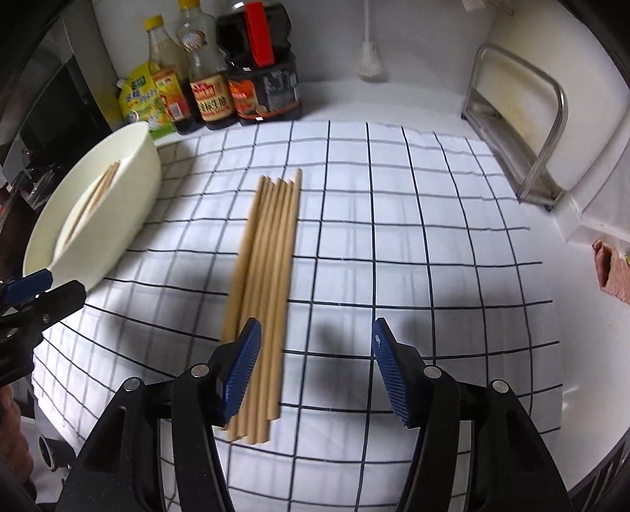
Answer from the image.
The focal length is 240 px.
Query: How much more depth does the surface at x=271, y=121 have than the surface at x=297, y=273 in cm? Number only.
Result: 9.6
Query: How much more depth does the surface at x=162, y=371 have than the surface at x=219, y=405 in cm? Number only.
Result: 9.5
Query: How much more depth does the surface at x=511, y=242 have than the surface at x=426, y=359 in cm? Number only.
Result: 2.3
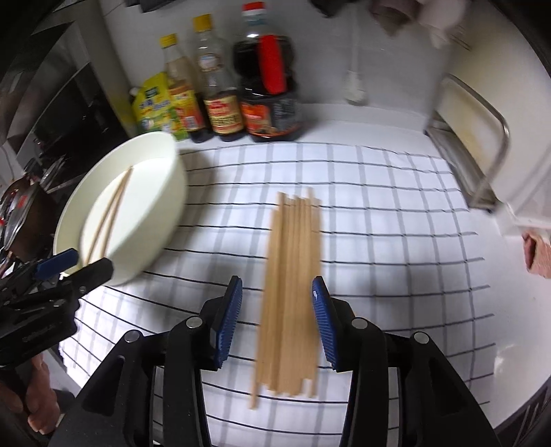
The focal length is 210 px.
Query: How much more depth does the surface at x=264, y=250 have than the surface at x=199, y=346 in cm? Number only.
Result: 18.4
Query: How much more depth does the surface at x=114, y=158 have than the surface at x=220, y=70 in cm? Number only.
Result: 6.6
